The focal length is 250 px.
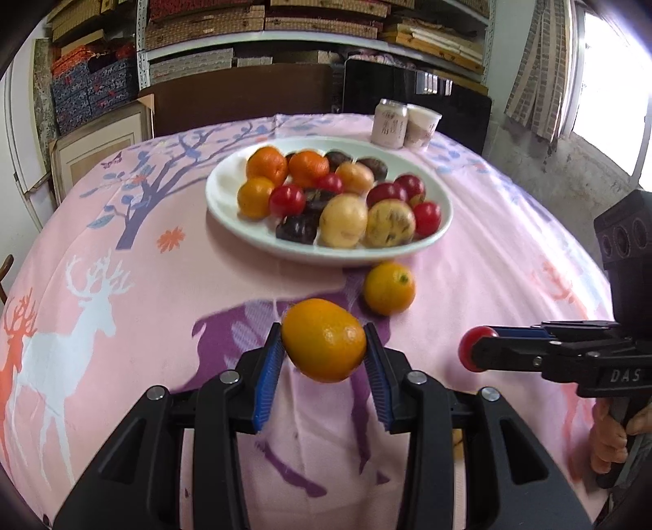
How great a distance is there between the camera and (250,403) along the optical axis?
0.226 ft

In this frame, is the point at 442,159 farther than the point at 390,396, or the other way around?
the point at 442,159

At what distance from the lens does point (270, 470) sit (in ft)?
0.32

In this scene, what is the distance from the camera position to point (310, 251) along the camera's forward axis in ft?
0.52

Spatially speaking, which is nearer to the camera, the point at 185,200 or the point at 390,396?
the point at 390,396

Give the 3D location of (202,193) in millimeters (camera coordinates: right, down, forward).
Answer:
(-140, -88, 261)

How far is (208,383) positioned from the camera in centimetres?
7.2

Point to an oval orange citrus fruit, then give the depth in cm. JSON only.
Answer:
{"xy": [323, 340], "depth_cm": 9.6}

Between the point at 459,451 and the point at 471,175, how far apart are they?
1.389 ft

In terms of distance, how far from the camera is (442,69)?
0.95 meters

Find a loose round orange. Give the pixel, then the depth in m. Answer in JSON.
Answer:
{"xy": [388, 288], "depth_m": 0.153}

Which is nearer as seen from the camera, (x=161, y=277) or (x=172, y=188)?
(x=161, y=277)

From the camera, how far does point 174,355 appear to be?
0.444 ft

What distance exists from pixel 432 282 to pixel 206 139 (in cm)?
45.3

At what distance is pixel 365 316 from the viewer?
17.1cm

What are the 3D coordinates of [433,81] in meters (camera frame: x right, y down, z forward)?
(0.560, -0.937, 0.904)

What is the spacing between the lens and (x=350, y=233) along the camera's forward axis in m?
0.18

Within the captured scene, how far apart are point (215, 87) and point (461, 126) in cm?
129.3

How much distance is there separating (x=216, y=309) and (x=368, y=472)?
142 mm
